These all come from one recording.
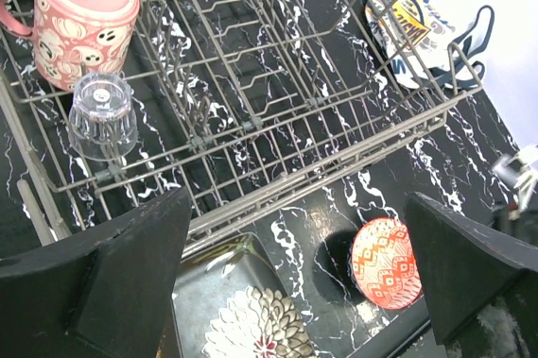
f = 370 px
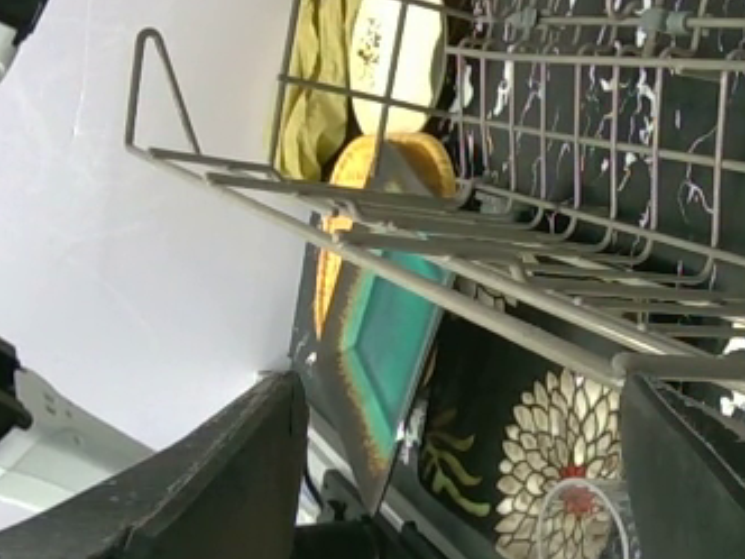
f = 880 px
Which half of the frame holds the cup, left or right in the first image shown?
left
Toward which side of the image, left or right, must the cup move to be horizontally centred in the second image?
left
